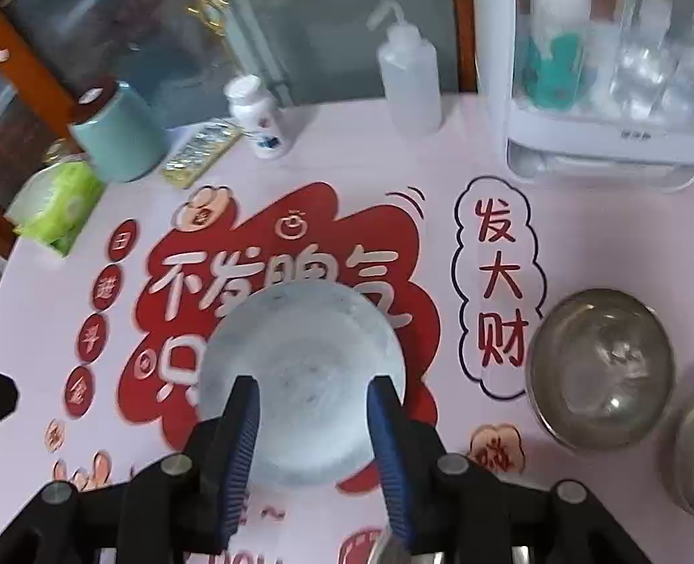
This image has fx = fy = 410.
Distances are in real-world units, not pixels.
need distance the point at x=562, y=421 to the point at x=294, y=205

approx 336 millimetres

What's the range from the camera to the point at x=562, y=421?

Approximately 241 millimetres.

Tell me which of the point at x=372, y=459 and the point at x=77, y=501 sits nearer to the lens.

Should be the point at x=77, y=501.

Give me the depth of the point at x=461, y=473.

Looks like 77 millimetres.

